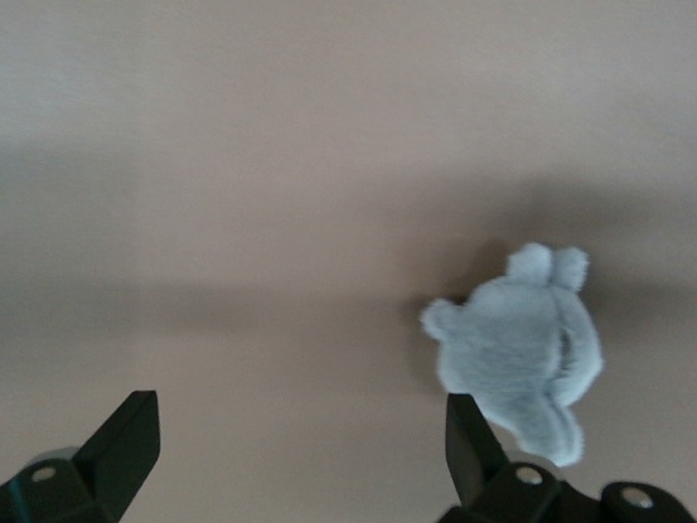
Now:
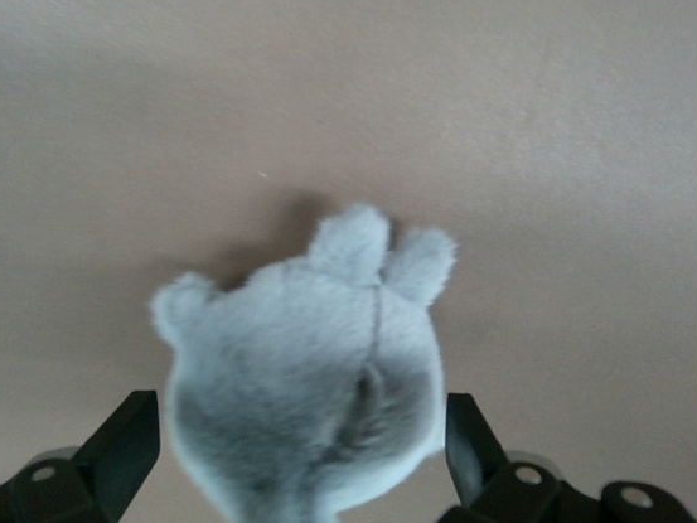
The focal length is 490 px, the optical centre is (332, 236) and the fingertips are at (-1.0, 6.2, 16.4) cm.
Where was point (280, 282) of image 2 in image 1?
[499, 293]
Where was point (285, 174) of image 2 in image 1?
[471, 232]
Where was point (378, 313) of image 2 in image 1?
[555, 299]
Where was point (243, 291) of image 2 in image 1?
[478, 302]
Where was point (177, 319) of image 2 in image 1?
[442, 324]
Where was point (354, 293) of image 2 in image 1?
[540, 290]
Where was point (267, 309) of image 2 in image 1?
[498, 308]
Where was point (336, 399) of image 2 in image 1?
[554, 346]
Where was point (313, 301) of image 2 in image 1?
[521, 299]
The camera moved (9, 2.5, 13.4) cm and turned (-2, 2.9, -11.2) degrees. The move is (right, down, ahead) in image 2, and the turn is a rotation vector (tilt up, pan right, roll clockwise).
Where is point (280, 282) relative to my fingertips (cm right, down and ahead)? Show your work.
Same point in image 1: (499, 293)
Lens distortion: small
Corrected for the turn = (499, 293) rotated by (2, -2.9, 11.2) degrees = (459, 303)
Disparity in x = 459 - 280 = 179 px
Pixels from centre = 459 - 332 = 127 px
Depth = (focal length × move right - pixels from centre × move ahead) / disparity = (490 × 9 - 127 × 13.4) / 179 = (4410 - 1701.8) / 179 = 2708.2 / 179 = 15.1 cm
Right of the camera = (x - centre x) × depth / focal length = (280 - 332) × 15.1 / 490 = -1.6 cm
Down from the camera = (y - centre y) × depth / focal length = (282 - 236) × 15.1 / 490 = 1.4 cm
Offset = (right, down, depth) - fingertips = (-1.6, 1.4, 15.1) - (-1.0, 6.2, 16.4) = (-0.6, -4.8, -1.3) cm
Between the fingers? no
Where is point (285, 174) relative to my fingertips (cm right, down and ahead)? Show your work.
Same point in image 1: (471, 232)
Lens distortion: small
Corrected for the turn = (471, 232) rotated by (2, -2.9, 11.2) degrees = (445, 239)
Disparity in x = 445 - 285 = 160 px
Pixels from centre = 445 - 332 = 113 px
Depth = (focal length × move right - pixels from centre × move ahead) / disparity = (490 × 9 - 113 × 13.4) / 160 = (4410 - 1514.2) / 160 = 2895.8 / 160 = 18.1 cm
Right of the camera = (x - centre x) × depth / focal length = (285 - 332) × 18.1 / 490 = -1.7 cm
Down from the camera = (y - centre y) × depth / focal length = (174 - 236) × 18.1 / 490 = -2.3 cm
Offset = (right, down, depth) - fingertips = (-1.7, -2.3, 18.1) - (-1.0, 6.2, 16.4) = (-0.7, -8.5, 1.7) cm
Between the fingers? no
